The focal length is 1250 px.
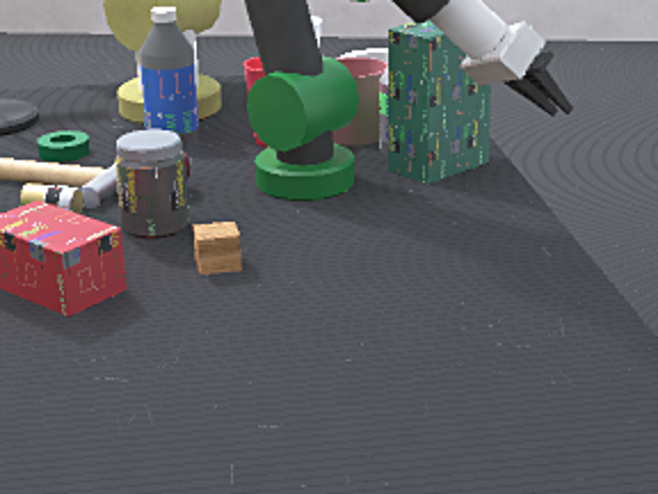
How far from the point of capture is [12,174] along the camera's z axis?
145.6 centimetres

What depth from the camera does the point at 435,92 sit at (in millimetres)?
1394

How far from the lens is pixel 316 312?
1142 mm

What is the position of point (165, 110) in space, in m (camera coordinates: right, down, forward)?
(-0.204, -0.170, 1.553)

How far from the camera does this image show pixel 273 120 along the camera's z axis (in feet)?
4.511

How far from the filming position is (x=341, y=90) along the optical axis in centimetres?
138.7

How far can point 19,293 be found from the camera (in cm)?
118.1

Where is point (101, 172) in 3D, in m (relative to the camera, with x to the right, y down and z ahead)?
(-0.260, -0.085, 1.422)

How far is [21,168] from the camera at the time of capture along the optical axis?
1451 millimetres

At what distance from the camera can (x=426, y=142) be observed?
4.635 feet

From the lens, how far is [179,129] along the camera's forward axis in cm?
156.5
